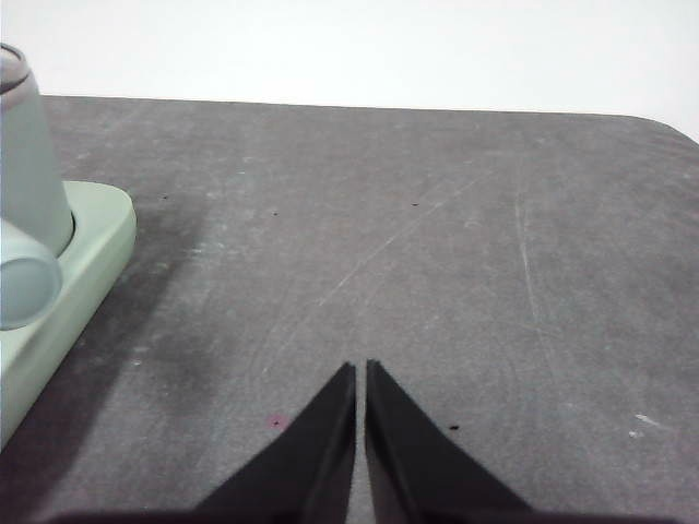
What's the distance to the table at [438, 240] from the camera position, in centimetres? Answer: 40.1cm
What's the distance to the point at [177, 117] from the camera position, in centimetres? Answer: 61.8cm
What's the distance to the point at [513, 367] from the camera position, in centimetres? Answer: 28.7cm
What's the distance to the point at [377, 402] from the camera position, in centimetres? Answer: 9.8cm
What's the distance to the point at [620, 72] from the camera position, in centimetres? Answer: 66.0cm
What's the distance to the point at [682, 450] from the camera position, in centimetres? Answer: 24.4cm
